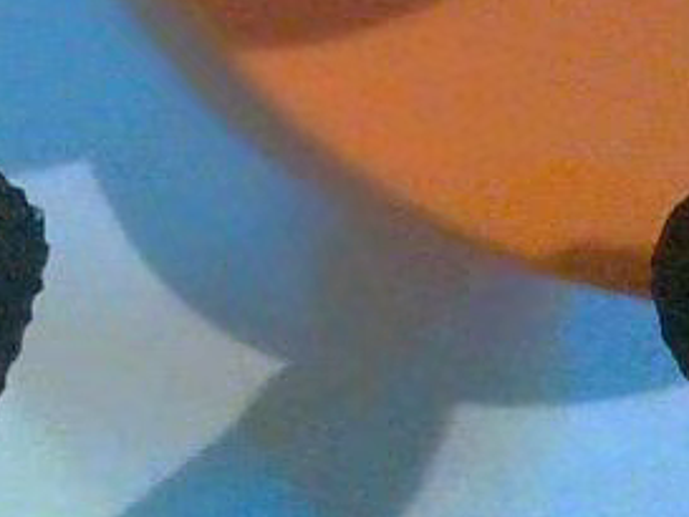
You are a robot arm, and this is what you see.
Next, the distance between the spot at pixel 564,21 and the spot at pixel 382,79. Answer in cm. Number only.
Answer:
2.4
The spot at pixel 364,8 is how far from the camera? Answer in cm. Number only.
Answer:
12.2
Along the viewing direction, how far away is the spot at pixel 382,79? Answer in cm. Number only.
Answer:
11.9
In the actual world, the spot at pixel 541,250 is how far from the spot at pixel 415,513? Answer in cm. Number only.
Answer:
4.1
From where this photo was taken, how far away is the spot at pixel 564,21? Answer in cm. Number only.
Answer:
12.4
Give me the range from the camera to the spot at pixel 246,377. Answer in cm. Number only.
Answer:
13.8
